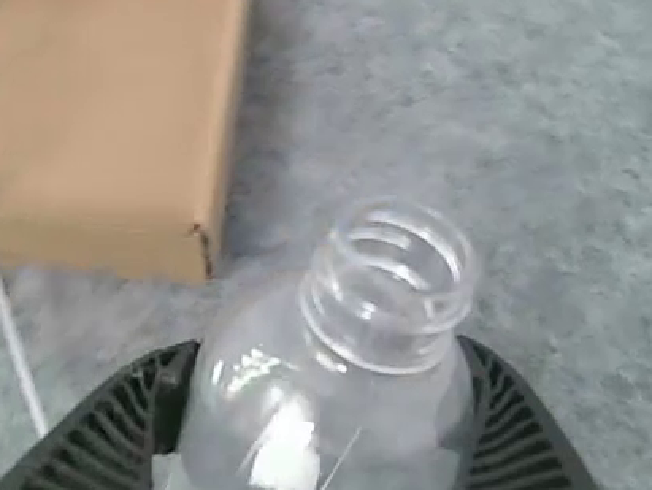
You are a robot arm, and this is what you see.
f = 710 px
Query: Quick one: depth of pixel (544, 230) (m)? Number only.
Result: 0.297
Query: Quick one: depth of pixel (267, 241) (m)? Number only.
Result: 0.282
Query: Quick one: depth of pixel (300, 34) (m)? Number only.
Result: 0.327
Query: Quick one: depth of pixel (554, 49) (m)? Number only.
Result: 0.338
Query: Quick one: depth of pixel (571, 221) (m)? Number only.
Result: 0.300
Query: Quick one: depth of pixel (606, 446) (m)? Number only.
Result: 0.263
